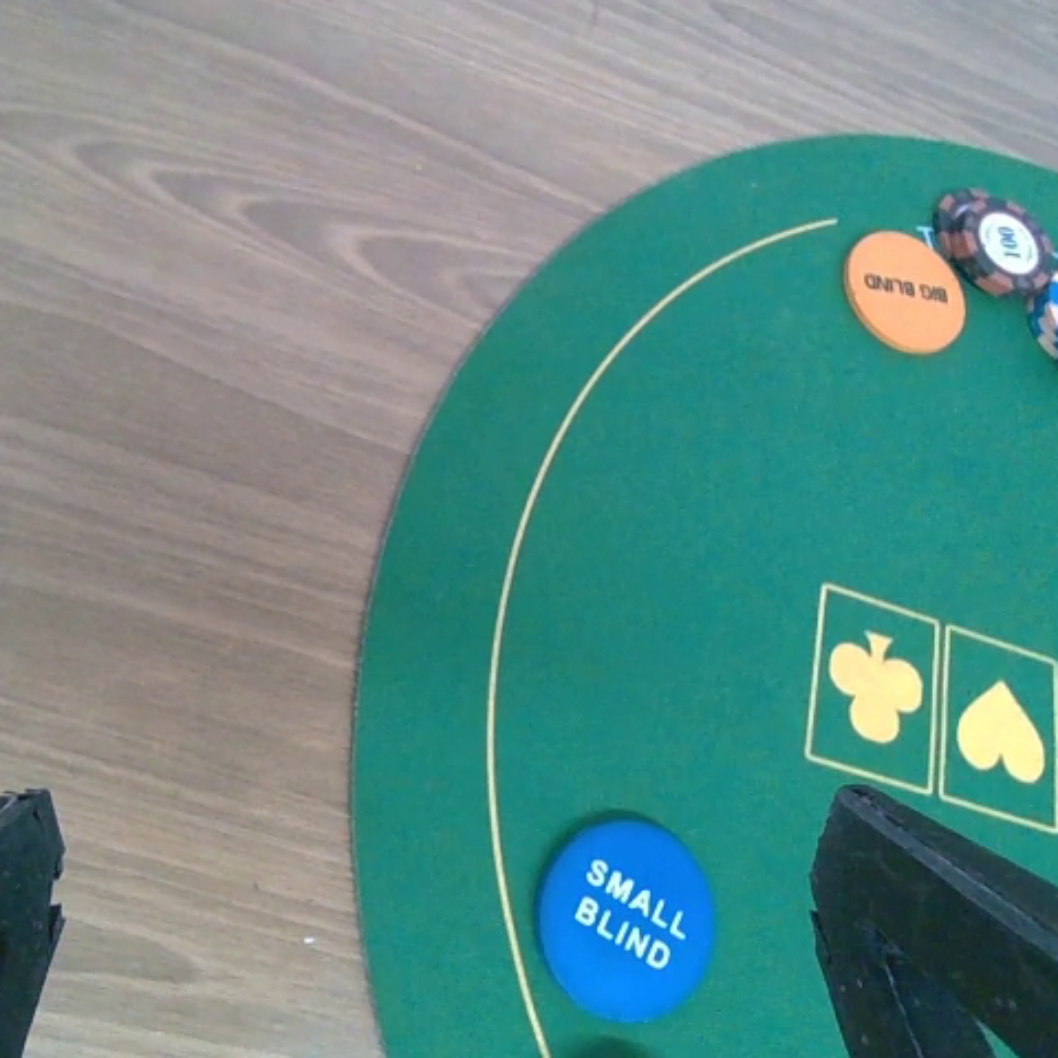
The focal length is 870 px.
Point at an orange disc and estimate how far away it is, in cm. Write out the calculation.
Pixel: (902, 287)
Edge pixels: (856, 245), (951, 340)
Span in pixels = √((951 - 856)² + (340 - 245)²) = 134 px
Actual span ≈ 4.8 cm
Depth = focal length × actual span / span in pixels = 870 × 4.8 / 134 = 31.2 cm
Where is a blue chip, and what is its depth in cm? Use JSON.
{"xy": [622, 898], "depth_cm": 22.3}
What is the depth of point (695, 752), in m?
0.243
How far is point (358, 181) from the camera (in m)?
0.277
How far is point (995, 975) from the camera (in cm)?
6.6
